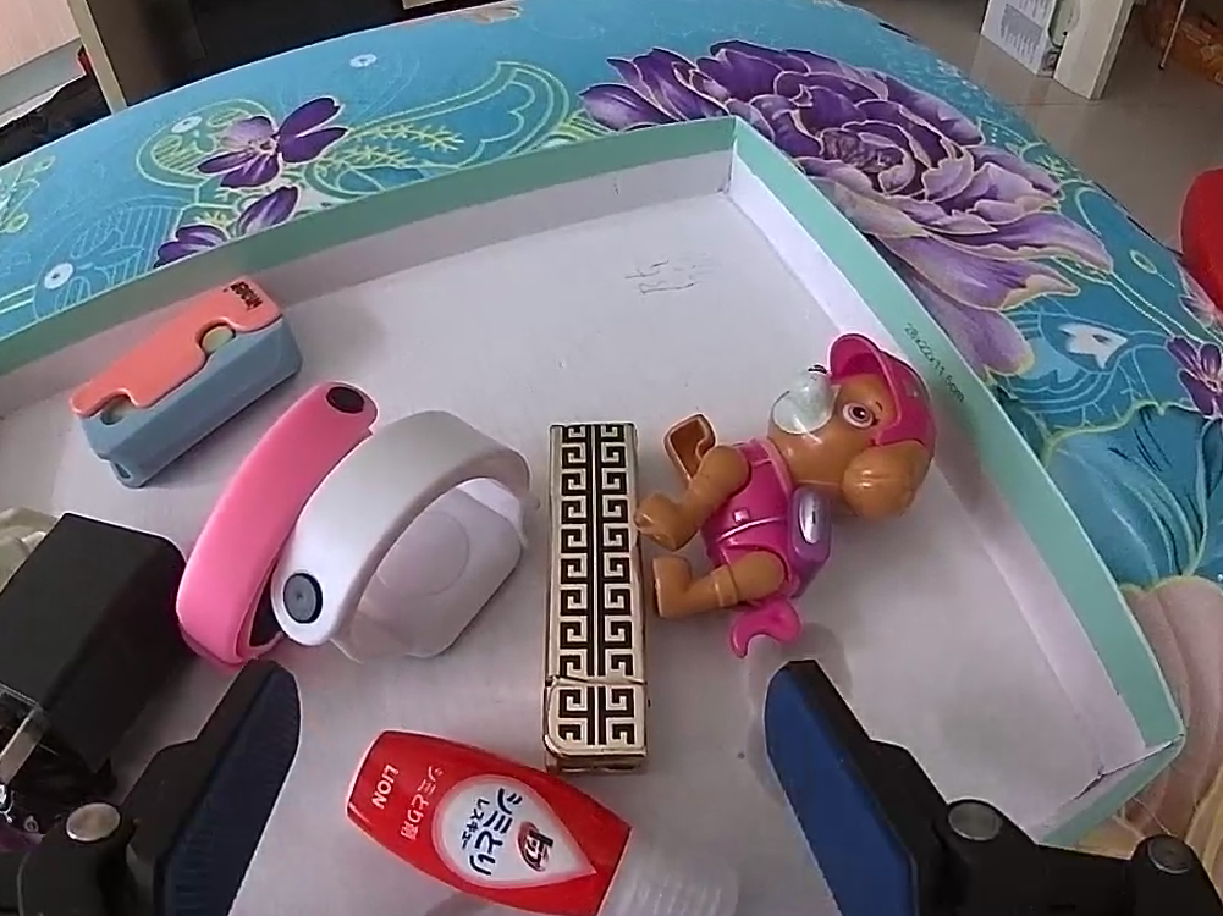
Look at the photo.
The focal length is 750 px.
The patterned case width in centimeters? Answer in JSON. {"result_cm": 1.9}
